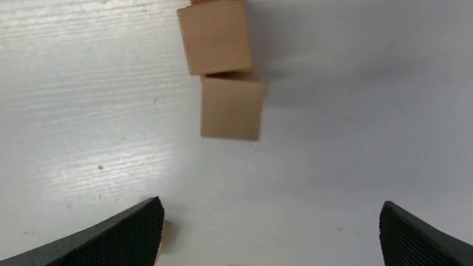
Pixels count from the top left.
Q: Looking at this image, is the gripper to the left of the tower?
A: Nope.
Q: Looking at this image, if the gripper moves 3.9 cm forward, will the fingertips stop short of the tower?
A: Yep.
